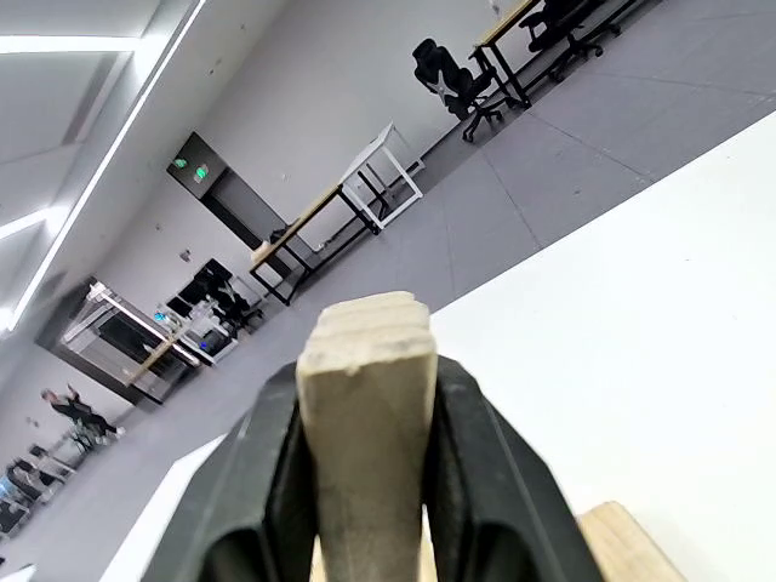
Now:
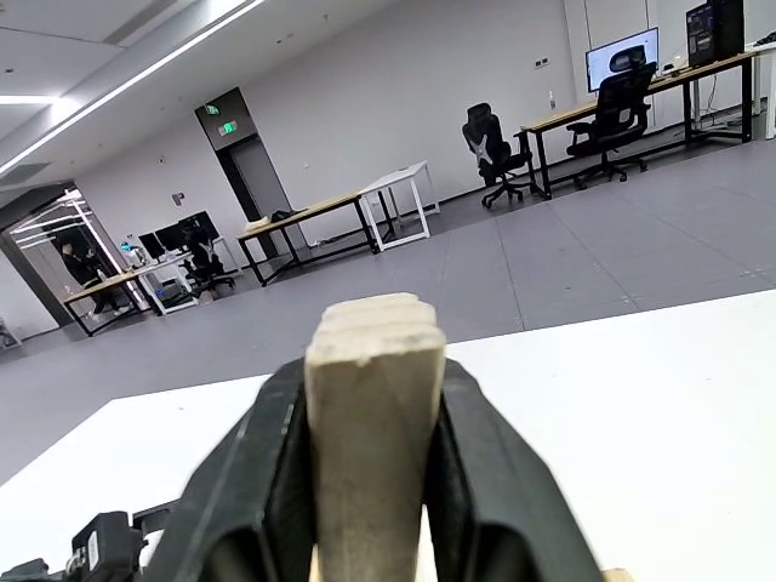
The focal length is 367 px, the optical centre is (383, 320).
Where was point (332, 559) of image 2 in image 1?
on the gripper
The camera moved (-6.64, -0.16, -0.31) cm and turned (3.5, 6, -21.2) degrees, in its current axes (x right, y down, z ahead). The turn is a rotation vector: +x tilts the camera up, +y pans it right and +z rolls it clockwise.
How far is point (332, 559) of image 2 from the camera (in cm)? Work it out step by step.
In image 1: it moves with the camera, so can't triangulate
Depth: about 7.4 cm
